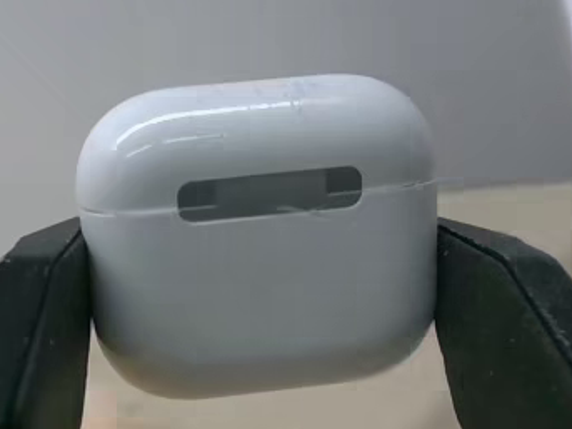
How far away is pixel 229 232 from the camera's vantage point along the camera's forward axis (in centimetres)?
8.6

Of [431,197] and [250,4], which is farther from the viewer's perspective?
[250,4]

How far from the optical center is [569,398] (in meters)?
0.07

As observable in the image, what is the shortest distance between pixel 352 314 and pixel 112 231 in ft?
0.11

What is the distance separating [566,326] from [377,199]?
27mm

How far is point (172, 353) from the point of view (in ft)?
0.29

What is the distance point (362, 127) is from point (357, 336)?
0.03 m

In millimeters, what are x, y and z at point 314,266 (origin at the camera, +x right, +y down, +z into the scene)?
(4, 7, 89)

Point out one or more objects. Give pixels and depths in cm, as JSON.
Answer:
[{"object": "white case", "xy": [257, 231], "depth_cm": 8.7}]

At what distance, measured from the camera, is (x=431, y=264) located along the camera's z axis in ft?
0.31

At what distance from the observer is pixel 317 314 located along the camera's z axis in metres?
0.09

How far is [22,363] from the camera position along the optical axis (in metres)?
0.06

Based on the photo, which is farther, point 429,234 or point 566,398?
point 429,234

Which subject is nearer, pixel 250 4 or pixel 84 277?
pixel 84 277

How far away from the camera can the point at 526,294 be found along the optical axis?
7.6cm

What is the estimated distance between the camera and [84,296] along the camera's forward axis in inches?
3.41

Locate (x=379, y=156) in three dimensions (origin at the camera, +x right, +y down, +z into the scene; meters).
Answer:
(0.012, -0.007, 0.086)

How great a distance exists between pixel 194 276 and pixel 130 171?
16mm
